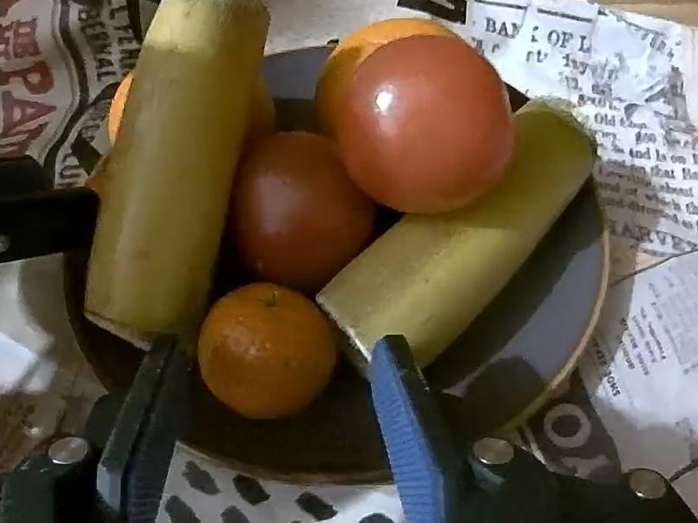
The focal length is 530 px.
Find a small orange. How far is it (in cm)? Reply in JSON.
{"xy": [264, 352], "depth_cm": 13.2}
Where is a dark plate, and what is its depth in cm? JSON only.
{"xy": [508, 364], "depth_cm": 13.8}
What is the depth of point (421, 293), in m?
0.134
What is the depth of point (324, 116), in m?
0.182
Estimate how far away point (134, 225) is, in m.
0.137
